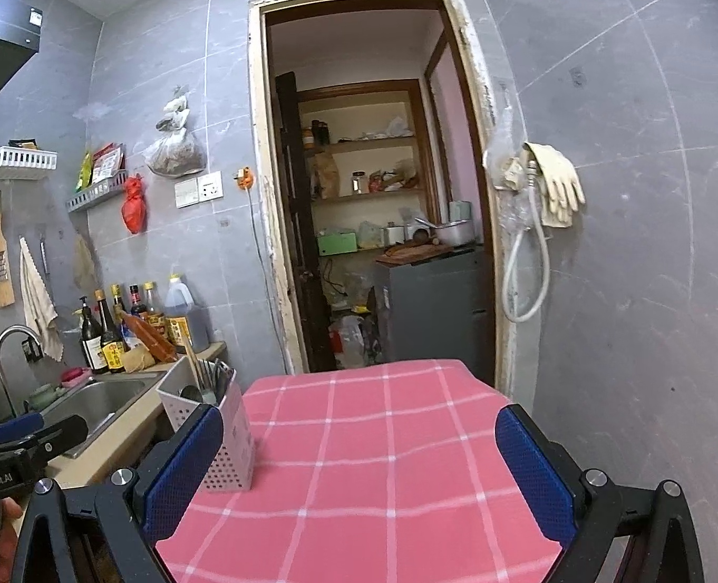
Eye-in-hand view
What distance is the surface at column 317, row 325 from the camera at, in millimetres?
That's 1793 millimetres.
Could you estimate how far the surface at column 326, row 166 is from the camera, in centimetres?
214.4 centimetres or so.
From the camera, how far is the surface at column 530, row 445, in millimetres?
The camera is 79 millimetres from the surface at column 530, row 445.
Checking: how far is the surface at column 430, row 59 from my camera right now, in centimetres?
Around 163.1 centimetres.
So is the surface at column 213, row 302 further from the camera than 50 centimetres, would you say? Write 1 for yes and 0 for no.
1
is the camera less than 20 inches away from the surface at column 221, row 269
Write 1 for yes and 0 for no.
0
